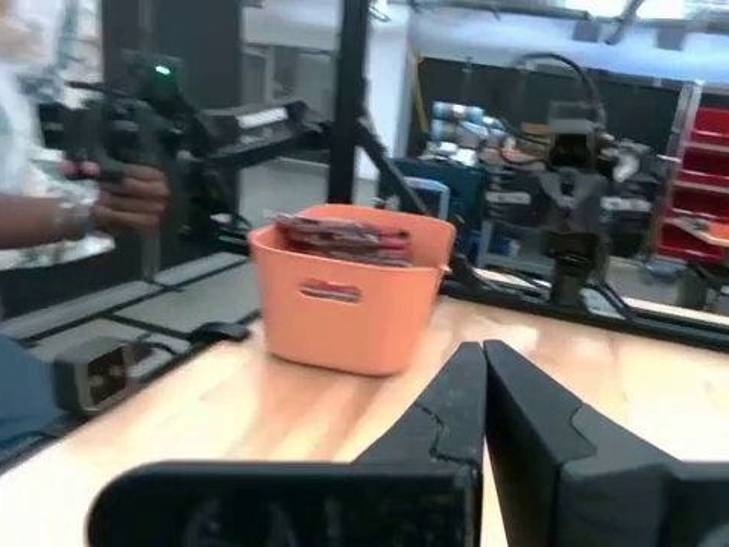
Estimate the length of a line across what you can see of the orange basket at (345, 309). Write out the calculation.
Actual size ≈ 16.4 cm
Opposite edges: (259, 274), (433, 301)
Size in the image = √((433 − 259)² + (301 − 274)²) = 176 px
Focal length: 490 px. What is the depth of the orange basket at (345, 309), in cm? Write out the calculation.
Distance = focal length × actual size / size in the image = 490 × 16.4 / 176 = 45.7 cm
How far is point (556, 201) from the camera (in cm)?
50.1
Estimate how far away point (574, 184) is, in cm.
51.9
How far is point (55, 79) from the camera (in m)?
2.099
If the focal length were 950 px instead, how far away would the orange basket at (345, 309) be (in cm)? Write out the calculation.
Distance = focal length × actual size / size in the image = 950 × 16.4 / 176 = 88.5 cm
